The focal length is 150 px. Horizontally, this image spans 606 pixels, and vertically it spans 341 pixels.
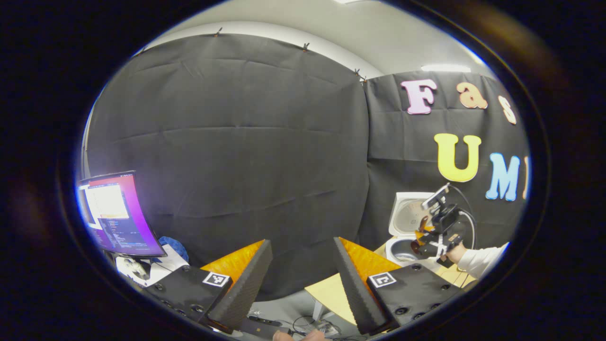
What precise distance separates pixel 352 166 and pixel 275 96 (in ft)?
2.37

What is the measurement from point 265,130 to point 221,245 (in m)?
0.66

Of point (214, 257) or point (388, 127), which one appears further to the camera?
point (388, 127)

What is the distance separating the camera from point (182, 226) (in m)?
0.46

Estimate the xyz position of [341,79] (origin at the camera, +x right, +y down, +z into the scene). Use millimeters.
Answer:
(298, -840, 947)

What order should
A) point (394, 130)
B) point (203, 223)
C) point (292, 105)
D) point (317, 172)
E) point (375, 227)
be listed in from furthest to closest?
point (375, 227) > point (394, 130) > point (317, 172) > point (292, 105) > point (203, 223)

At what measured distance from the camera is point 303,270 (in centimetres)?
86.6

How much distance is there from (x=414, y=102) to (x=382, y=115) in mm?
316

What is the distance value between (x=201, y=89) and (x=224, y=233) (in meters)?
0.74

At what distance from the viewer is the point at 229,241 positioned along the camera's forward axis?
59.0 cm

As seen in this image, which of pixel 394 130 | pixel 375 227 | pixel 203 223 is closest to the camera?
pixel 203 223

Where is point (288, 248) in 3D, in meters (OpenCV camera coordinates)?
(-0.091, 0.498, 0.782)

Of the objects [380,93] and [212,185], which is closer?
[212,185]

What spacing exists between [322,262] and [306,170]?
81.1 centimetres

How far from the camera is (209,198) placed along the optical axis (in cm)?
53.4

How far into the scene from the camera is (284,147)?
722 millimetres

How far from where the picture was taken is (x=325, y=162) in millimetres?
884

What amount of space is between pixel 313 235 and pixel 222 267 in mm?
893

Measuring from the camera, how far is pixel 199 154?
0.49 metres

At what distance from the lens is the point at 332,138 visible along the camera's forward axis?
0.90m

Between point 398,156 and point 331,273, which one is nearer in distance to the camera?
point 398,156

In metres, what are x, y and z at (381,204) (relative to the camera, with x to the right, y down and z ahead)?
(0.600, 0.274, 1.028)

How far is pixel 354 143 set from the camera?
3.366ft
